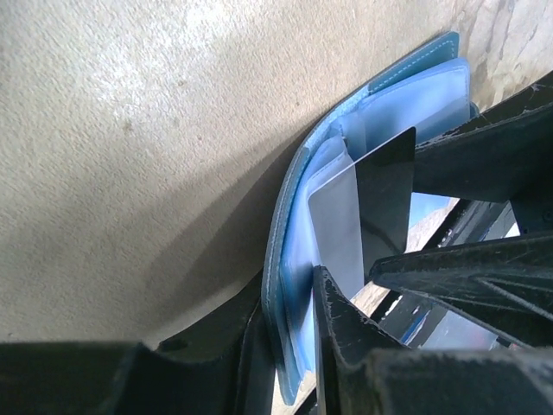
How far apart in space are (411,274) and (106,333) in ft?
0.333

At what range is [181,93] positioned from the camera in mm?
102

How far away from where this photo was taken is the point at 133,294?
0.120 meters

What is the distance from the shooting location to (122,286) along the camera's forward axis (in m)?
0.116

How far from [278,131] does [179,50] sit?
43mm

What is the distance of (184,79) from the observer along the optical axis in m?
0.101

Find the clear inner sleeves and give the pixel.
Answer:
(429, 95)

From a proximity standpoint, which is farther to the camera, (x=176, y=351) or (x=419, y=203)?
(x=419, y=203)

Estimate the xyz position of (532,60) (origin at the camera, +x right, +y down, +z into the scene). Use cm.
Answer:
(18.1, -10.4, 24.3)

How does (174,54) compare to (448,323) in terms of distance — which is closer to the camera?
(174,54)

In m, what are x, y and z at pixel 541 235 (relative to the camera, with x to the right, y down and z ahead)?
(0.084, 0.009, 0.108)

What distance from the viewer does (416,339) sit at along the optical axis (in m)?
0.310

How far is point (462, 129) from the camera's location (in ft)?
0.471

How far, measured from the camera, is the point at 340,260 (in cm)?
15.8

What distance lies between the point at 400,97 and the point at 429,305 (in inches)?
8.24

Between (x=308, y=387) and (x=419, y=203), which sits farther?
(x=308, y=387)

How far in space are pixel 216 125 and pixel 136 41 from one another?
0.101 ft

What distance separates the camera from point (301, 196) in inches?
4.96
